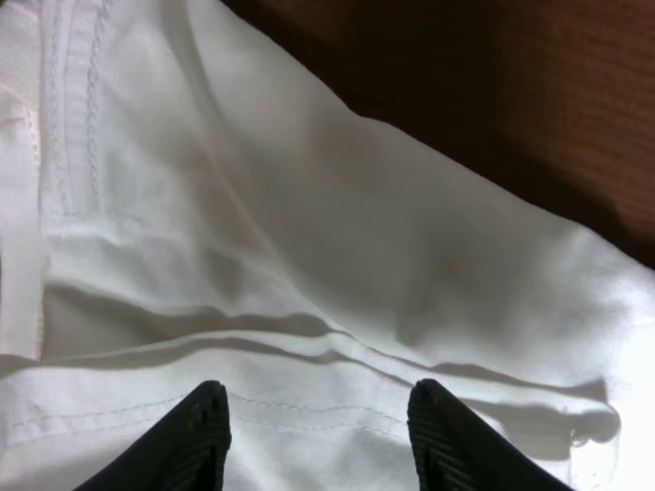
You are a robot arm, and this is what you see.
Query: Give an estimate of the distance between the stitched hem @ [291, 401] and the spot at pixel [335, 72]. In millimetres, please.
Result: Roughly 94 mm
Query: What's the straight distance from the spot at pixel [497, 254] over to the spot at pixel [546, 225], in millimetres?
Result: Roughly 16 mm
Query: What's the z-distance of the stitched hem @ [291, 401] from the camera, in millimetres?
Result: Roughly 130 mm
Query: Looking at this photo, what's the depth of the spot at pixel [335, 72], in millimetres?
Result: Roughly 120 mm
